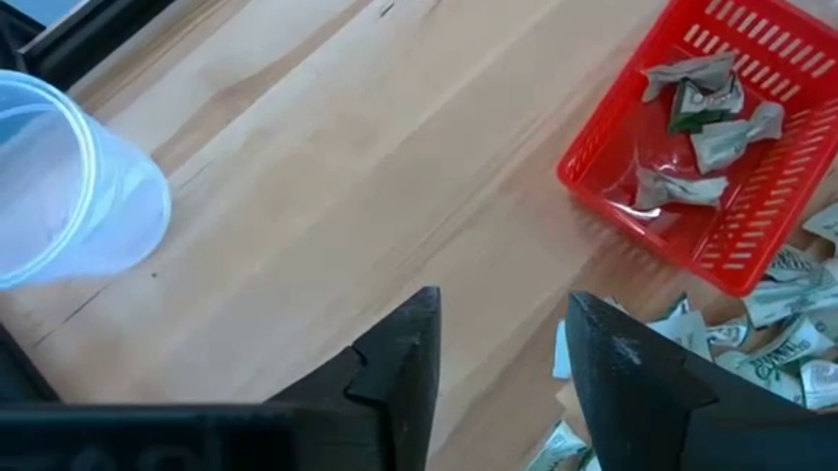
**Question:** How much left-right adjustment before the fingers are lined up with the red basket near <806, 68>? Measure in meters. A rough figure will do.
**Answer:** 0.19 meters right

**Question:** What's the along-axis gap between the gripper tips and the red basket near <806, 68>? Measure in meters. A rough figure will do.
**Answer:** 0.19 meters

